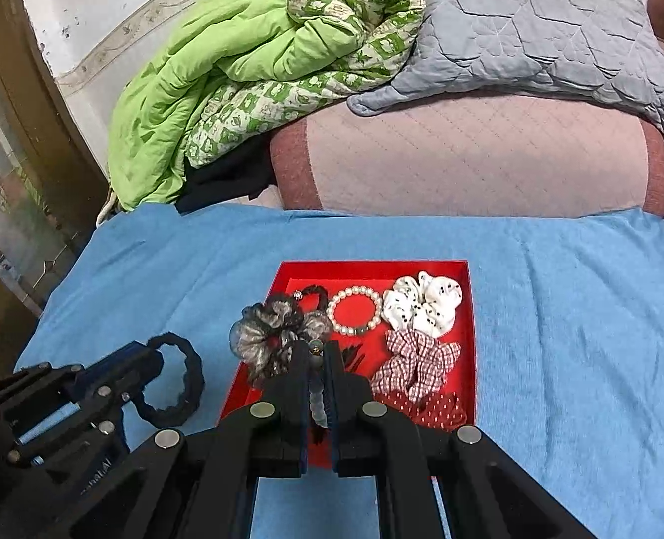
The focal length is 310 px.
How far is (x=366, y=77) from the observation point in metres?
0.399

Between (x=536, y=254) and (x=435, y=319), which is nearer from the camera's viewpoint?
(x=435, y=319)

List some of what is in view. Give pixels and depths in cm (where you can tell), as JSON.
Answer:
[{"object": "red tray", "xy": [469, 318], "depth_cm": 28.9}, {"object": "grey lace scrunchie", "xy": [271, 330]}, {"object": "black hair tie", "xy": [181, 379]}, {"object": "white dotted scrunchie", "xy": [422, 303], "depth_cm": 31.6}, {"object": "pearl bracelet", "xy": [354, 311]}, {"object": "plaid scrunchie", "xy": [415, 364], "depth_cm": 27.3}]

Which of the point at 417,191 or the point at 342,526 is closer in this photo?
the point at 342,526

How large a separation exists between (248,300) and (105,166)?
1.015m

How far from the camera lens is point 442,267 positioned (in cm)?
34.2

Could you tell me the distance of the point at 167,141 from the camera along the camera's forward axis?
0.538 metres

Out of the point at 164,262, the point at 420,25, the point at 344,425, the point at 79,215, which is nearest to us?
the point at 344,425

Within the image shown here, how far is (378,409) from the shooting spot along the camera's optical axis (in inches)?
3.04

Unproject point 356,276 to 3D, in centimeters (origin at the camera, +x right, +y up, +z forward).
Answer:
(3.1, -0.9, 38.6)

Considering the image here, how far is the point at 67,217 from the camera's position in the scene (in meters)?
0.812

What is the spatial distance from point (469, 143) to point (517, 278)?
0.210 m

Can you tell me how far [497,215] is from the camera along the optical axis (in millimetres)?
448

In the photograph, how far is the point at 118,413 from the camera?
0.343 ft

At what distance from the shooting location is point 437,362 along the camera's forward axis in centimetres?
26.0

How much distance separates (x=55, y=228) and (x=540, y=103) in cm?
140.4

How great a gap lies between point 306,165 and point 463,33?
34.1cm

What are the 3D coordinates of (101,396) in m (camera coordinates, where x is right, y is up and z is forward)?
(-0.109, -0.061, 0.107)
